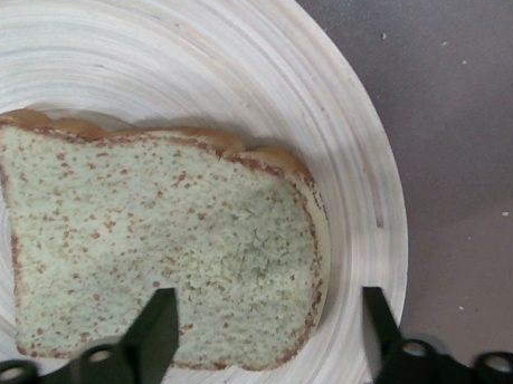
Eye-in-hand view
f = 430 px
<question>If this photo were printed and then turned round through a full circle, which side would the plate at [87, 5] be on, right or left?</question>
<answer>left</answer>
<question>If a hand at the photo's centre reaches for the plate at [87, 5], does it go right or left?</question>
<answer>left</answer>
